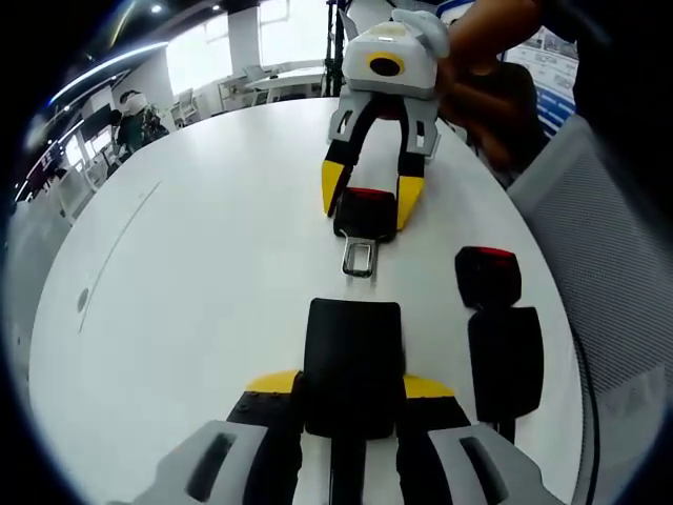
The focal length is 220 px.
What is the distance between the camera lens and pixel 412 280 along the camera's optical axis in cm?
16.6

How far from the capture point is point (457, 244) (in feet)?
0.62

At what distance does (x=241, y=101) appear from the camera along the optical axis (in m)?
3.08

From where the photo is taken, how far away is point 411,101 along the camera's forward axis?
153 millimetres

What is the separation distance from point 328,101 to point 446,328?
0.64 m

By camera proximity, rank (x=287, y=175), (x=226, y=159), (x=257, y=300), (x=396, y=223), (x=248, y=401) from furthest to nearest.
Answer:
(x=226, y=159), (x=287, y=175), (x=396, y=223), (x=257, y=300), (x=248, y=401)

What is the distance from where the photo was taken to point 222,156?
30.4 cm

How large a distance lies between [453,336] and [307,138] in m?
0.35

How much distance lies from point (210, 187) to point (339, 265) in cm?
22.0

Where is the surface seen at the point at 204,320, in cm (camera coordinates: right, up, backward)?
(-10.9, -3.9, -14.4)

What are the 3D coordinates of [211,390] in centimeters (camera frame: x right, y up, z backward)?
(-9.1, -8.2, -11.4)

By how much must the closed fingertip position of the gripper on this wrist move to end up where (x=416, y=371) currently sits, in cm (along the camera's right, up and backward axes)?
(4.2, -0.7, -1.1)

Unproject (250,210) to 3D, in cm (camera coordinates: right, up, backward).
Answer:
(-10.0, 6.1, -21.3)

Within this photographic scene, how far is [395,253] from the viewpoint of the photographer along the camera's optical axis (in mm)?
181

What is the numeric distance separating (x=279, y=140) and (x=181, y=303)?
30.4 cm

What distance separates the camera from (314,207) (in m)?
0.21

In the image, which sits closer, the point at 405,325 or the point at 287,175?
the point at 405,325

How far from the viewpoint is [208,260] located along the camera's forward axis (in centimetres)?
17.6

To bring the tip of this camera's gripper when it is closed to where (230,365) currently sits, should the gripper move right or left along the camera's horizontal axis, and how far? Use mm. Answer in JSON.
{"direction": "left", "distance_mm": 82}

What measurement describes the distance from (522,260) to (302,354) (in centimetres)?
22.5

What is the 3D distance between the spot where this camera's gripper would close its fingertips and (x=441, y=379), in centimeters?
6.0

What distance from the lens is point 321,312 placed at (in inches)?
4.38

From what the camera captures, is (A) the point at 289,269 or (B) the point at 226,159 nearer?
(A) the point at 289,269

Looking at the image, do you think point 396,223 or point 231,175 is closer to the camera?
point 396,223

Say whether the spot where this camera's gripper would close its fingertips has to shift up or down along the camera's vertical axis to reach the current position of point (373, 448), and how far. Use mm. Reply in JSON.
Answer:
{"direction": "down", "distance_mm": 47}

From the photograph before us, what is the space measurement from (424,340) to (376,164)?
0.22 metres

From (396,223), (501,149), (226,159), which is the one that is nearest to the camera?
(396,223)
